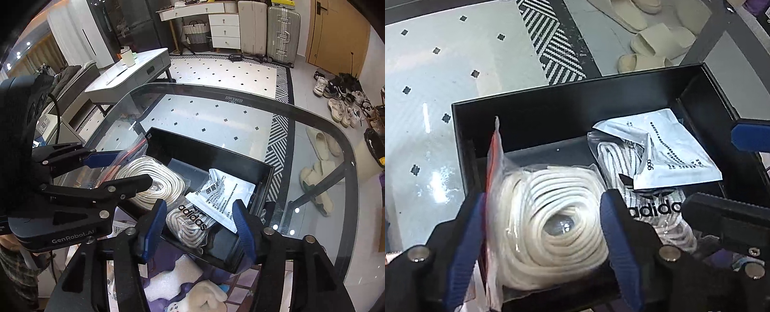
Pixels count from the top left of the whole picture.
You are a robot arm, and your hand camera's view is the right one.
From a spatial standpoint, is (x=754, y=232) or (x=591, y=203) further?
(x=591, y=203)

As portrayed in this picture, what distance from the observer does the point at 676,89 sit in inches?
8.10

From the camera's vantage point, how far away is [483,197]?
113 millimetres

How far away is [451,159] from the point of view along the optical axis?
2.033 feet

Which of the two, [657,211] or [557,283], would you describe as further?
[657,211]

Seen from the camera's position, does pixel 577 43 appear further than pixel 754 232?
Yes

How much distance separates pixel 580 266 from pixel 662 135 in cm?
11.7

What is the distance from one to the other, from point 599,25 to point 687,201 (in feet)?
2.765

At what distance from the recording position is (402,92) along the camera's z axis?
64.7 cm

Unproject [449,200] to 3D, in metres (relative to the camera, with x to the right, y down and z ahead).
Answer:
(-0.269, 0.101, 0.587)

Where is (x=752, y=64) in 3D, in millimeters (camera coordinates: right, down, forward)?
(246, -116, 344)

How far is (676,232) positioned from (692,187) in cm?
3.6

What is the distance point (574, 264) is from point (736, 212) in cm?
7.5

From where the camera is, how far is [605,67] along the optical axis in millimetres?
788

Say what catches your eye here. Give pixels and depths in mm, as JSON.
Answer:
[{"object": "black box", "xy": [527, 113], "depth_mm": 170}, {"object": "sachet", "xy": [667, 152], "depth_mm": 196}]

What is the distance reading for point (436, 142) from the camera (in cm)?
62.4

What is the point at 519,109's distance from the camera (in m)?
0.163

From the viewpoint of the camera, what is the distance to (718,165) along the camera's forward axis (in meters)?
0.196
